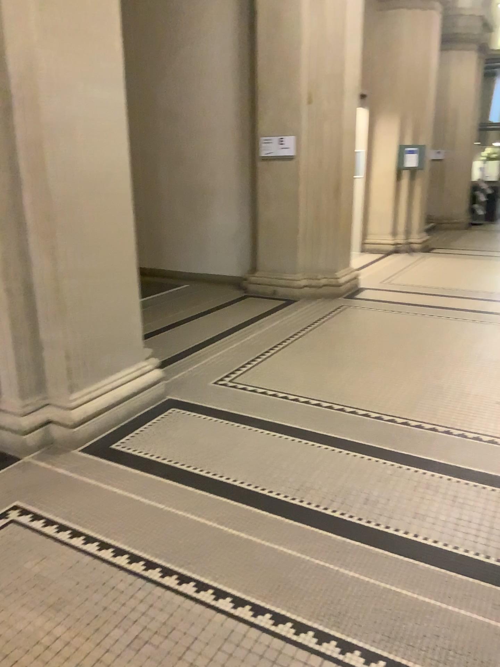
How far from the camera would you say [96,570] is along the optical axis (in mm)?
2133

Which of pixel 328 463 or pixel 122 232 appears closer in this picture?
pixel 328 463

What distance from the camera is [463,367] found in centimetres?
419

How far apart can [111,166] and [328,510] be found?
216 centimetres

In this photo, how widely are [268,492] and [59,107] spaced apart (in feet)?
7.19

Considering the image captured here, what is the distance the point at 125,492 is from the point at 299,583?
3.25ft

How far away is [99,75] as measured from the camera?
116 inches

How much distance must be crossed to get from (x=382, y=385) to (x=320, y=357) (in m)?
0.70

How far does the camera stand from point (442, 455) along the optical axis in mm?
2949

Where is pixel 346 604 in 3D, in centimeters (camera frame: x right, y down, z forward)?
(34, 98, 195)

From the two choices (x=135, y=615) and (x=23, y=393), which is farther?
(x=23, y=393)

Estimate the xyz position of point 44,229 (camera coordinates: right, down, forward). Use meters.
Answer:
(-1.08, -0.51, 2.93)

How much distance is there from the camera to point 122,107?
3.12 meters

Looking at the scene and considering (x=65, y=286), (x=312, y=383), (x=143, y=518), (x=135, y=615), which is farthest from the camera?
(x=312, y=383)

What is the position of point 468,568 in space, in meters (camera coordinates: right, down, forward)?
(0.84, 0.92, 2.11)

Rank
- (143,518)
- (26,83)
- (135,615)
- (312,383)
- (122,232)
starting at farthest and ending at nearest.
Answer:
(312,383) > (122,232) > (26,83) > (143,518) > (135,615)

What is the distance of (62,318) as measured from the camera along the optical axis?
122 inches

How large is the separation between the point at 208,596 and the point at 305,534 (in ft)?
1.75

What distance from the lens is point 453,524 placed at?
7.81ft

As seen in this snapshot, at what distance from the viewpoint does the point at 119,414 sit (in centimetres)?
338

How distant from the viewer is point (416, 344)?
4734mm

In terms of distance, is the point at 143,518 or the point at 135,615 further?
the point at 143,518

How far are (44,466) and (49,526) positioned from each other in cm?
53
